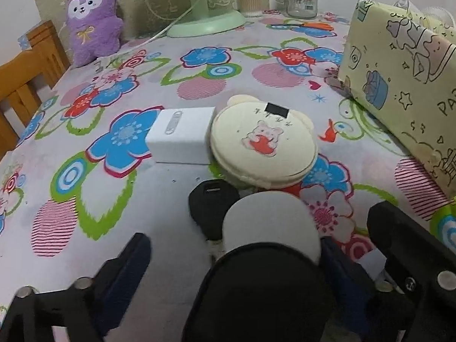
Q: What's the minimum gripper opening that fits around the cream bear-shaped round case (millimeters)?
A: 71 millimetres.
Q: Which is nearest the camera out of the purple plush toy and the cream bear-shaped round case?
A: The cream bear-shaped round case.
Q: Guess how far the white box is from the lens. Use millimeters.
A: 153 millimetres.
